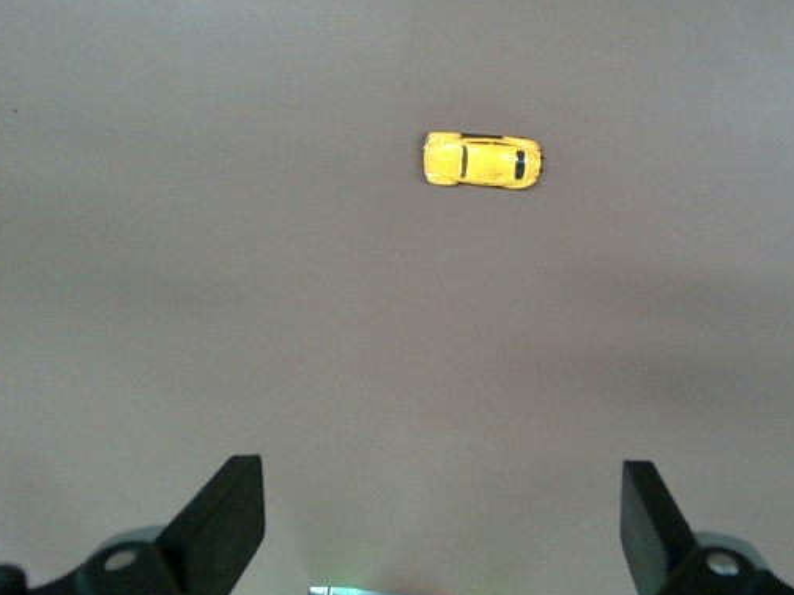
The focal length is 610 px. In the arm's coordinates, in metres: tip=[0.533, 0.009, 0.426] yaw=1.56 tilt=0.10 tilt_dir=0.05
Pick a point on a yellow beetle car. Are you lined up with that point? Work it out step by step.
Yellow beetle car: at (481, 161)
Spot straight below the gripper: (468, 218)
Offset right in the image ≈ 0.012 m
Offset up in the image ≈ 0.056 m
Image right, in the arm's axes = (cos(yaw), sin(yaw)) = (cos(1.56), sin(1.56)) = (0.011, 1.000)
Image up, in the arm's axes = (-sin(yaw), cos(yaw)) = (-1.000, 0.011)
Move = offset right × image right + offset up × image up = 0.012 × (0.011, 1.000) + 0.056 × (-1.000, 0.011) = (-0.056, 0.013) m
New position = tip + move = (0.533, 0.009) + (-0.056, 0.013) = (0.477, 0.022) m
Distance to move = √((-0.056)² + 0.013²) = 0.057 m
Lined up (within 0.02 m)? 0.057 ≥ 0.02, so no
